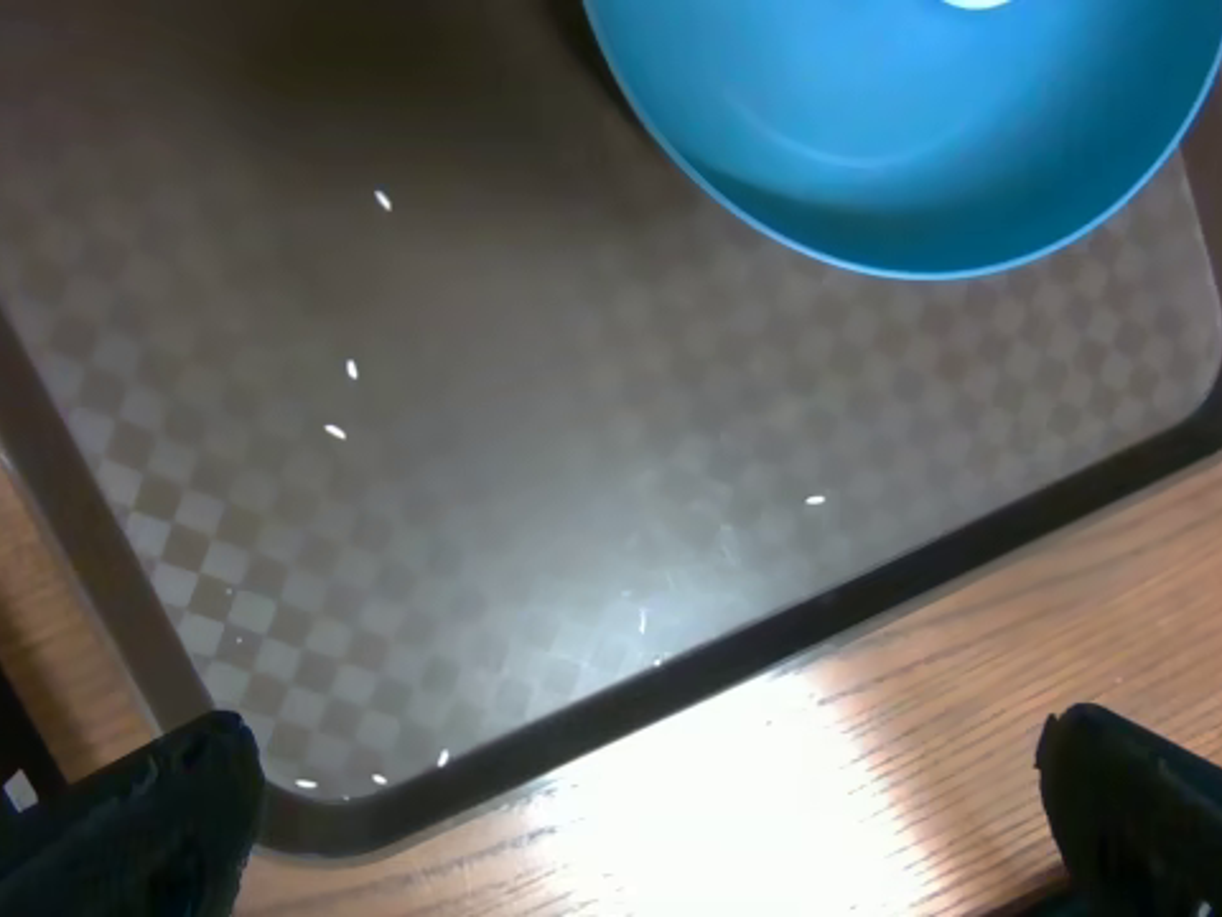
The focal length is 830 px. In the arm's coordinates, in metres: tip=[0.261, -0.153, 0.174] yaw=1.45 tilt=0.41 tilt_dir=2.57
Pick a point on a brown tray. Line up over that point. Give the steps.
Brown tray: at (490, 454)
Spot straight below the gripper: (539, 513)
Gap right in the picture ≈ -0.015 m
Gap up in the picture ≈ 0.019 m
Picture right, in the arm's axes = (cos(yaw), sin(yaw)) = (cos(1.45), sin(1.45)) = (0.121, 0.993)
Picture up, in the arm's axes = (-sin(yaw), cos(yaw)) = (-0.993, 0.121)
Move = gap right × picture right + gap up × picture up = -0.015 × (0.121, 0.993) + 0.019 × (-0.993, 0.121) = (-0.021, -0.013) m
Target = tip + move = (0.261, -0.153) + (-0.021, -0.013) = (0.240, -0.166) m
Distance to move = √((-0.021)² + (-0.013)²) = 0.025 m
Lined up before the move (within 0.02 m)? 0.025 ≥ 0.02, so no
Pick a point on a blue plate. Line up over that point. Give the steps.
Blue plate: at (925, 136)
Spot straight below the gripper: (539, 513)
Gap right in the picture ≈ 0.129 m
Gap up in the picture ≈ 0.129 m
Picture right, in the arm's axes = (cos(yaw), sin(yaw)) = (cos(1.45), sin(1.45)) = (0.121, 0.993)
Picture up, in the arm's axes = (-sin(yaw), cos(yaw)) = (-0.993, 0.121)
Move = gap right × picture right + gap up × picture up = 0.129 × (0.121, 0.993) + 0.129 × (-0.993, 0.121) = (-0.112, 0.144) m
Target = tip + move = (0.261, -0.153) + (-0.112, 0.144) = (0.149, -0.009) m
Distance to move = √((-0.112)² + 0.144²) = 0.182 m
Lined up before the move (within 0.02 m)? 0.182 ≥ 0.02, so no
